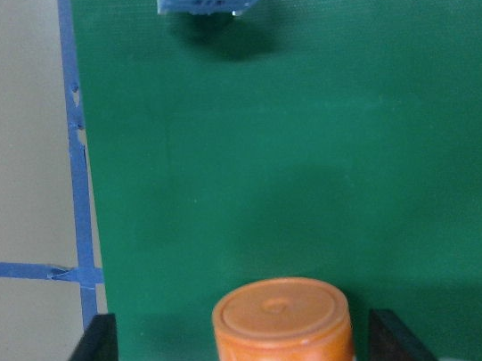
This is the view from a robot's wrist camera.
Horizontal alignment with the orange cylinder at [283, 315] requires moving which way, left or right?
right

